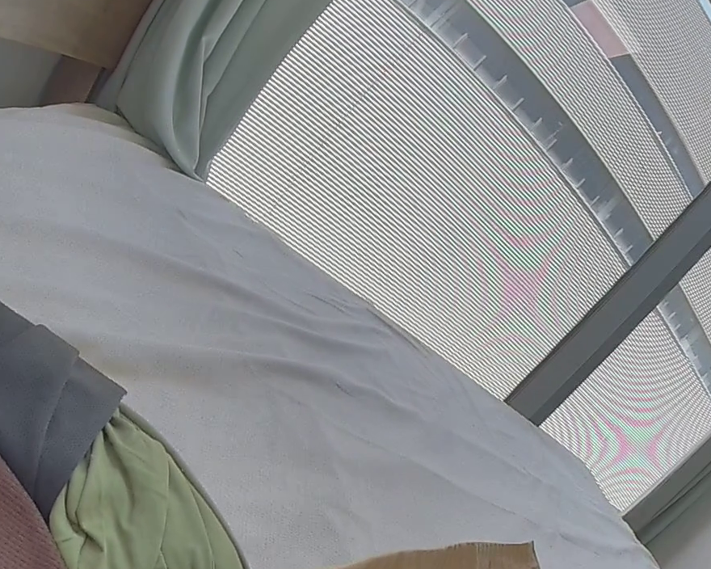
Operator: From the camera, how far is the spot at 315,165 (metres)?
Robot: About 1.120 m
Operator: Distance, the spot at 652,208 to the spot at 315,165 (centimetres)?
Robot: About 115.2 cm
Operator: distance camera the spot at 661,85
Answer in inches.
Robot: About 45.9 in
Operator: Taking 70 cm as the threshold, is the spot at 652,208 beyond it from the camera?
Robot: Yes
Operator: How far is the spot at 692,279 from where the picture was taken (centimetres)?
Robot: About 129.7 cm
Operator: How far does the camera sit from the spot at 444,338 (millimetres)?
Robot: About 1339 mm
